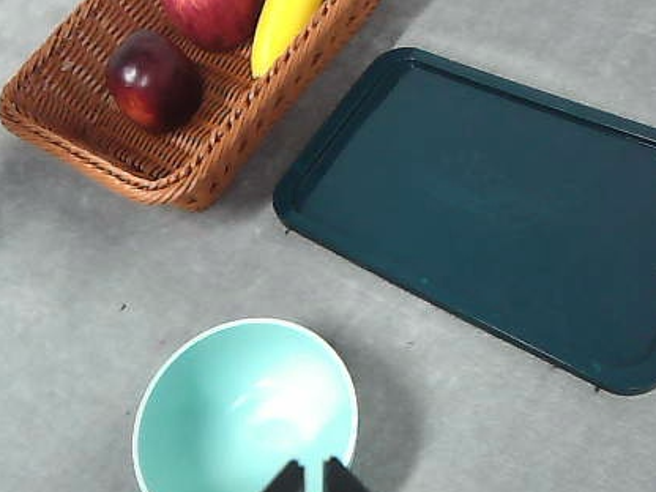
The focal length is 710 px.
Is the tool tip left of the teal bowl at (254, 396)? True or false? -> False
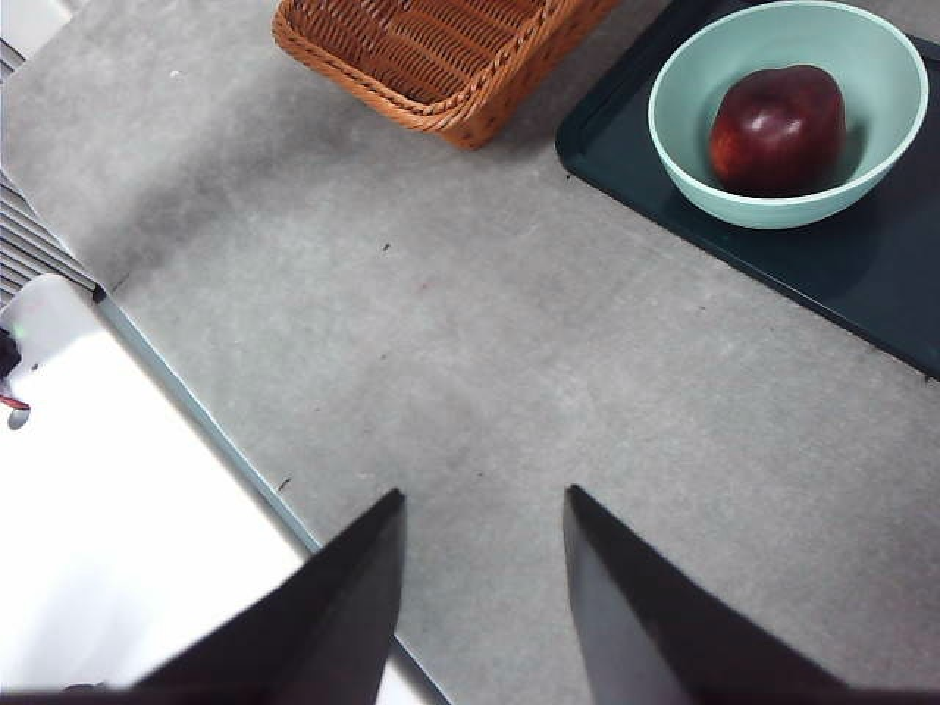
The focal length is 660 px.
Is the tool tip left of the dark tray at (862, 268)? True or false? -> True
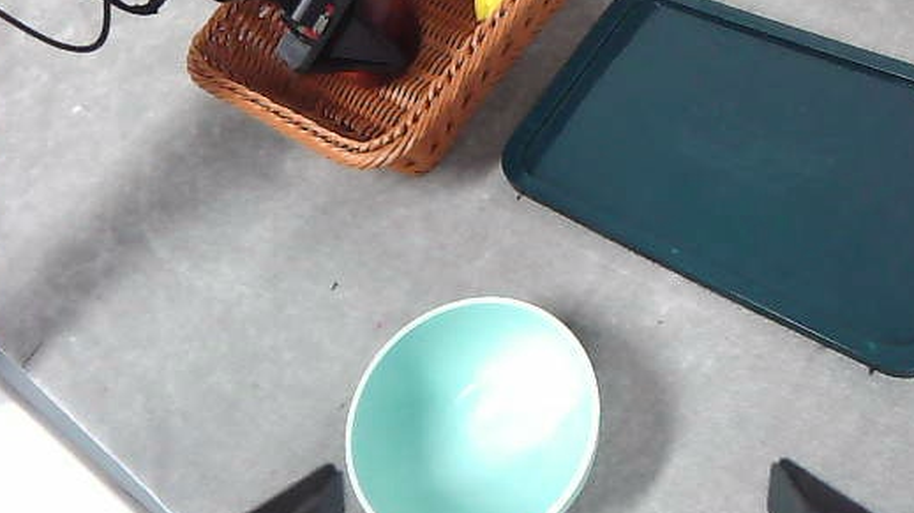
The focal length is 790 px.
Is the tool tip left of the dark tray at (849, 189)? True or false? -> True
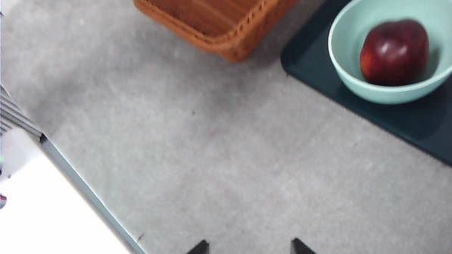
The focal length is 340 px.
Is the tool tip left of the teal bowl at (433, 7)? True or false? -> True
